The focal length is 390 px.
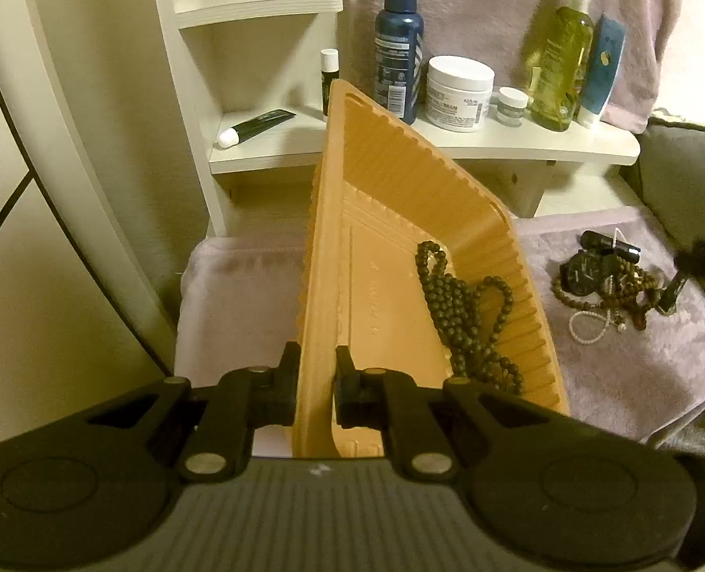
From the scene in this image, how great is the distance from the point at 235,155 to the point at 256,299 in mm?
127

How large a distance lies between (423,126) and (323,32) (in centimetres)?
13.2

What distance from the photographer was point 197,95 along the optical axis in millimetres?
267

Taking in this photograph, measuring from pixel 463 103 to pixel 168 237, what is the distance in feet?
1.350

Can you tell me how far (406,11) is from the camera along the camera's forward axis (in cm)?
25.7

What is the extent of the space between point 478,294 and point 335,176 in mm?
194

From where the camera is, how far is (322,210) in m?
0.164

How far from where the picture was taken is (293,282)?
0.347 m

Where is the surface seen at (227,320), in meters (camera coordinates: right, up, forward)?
(-0.107, -0.031, 0.320)

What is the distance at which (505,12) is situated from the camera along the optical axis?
28.8 centimetres

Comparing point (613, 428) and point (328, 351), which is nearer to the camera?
point (328, 351)

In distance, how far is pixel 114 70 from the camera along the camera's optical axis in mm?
294

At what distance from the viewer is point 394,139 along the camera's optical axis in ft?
0.905

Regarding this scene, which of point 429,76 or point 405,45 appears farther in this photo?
point 429,76

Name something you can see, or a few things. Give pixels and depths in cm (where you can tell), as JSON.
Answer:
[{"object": "dark bead necklace", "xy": [464, 315]}, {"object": "mauve towel", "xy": [640, 361], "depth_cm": 29.5}, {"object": "black tube", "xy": [257, 125], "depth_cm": 32.3}, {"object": "white jar", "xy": [458, 93], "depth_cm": 30.6}, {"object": "blue spray bottle", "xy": [398, 40], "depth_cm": 27.0}, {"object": "orange plastic tray", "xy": [381, 221], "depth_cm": 31.1}]

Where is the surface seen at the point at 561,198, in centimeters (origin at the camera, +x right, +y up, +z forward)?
(27.8, 11.0, 44.8)

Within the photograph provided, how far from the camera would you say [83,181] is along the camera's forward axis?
33.7 centimetres

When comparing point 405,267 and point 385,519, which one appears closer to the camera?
point 385,519
